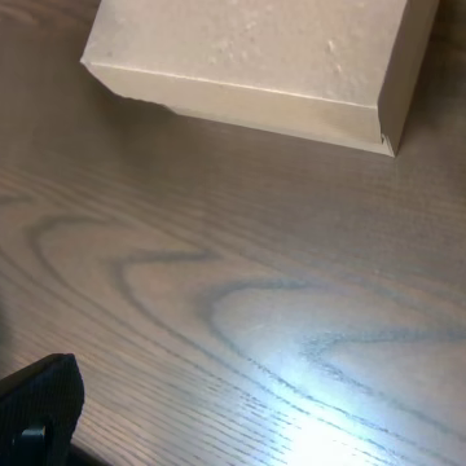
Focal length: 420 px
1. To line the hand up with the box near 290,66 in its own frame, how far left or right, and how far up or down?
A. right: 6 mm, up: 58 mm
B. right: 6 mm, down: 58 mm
A
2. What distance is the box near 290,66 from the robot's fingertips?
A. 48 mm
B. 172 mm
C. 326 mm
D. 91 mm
B
